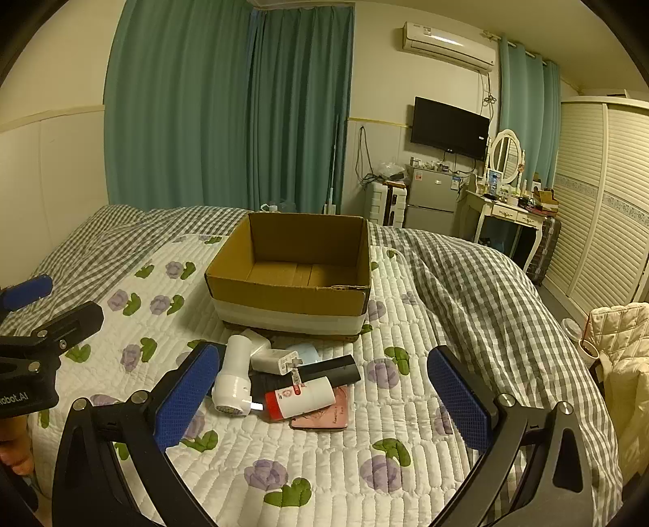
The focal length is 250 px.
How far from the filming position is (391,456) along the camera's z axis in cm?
20.7

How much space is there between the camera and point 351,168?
2103mm

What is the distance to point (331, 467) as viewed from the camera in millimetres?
199

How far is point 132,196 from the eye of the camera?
94.3cm

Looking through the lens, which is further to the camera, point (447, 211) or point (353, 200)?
point (353, 200)

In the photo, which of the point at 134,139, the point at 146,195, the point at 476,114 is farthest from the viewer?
the point at 476,114

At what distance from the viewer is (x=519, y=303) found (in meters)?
0.29

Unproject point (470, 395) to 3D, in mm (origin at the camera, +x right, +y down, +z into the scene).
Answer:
(50, 42, 67)

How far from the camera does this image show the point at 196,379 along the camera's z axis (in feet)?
0.27

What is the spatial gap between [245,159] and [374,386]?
2.36 metres

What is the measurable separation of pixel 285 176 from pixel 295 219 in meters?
2.00

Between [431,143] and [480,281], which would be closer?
[480,281]

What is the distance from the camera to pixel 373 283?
1.504 ft

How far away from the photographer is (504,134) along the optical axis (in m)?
1.57

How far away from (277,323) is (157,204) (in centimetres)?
127.9

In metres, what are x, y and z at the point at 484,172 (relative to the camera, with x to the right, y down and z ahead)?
(1.430, -0.891, 1.771)

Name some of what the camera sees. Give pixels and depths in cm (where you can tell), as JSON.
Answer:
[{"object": "black bar", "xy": [332, 371], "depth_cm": 30.3}, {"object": "white plug adapter", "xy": [273, 360], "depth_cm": 28.7}, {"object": "cream padded coat", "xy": [620, 336]}, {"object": "red cap", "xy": [273, 405], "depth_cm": 24.5}, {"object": "checked duvet", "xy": [466, 283], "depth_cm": 38.7}]

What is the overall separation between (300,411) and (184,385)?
0.21 m
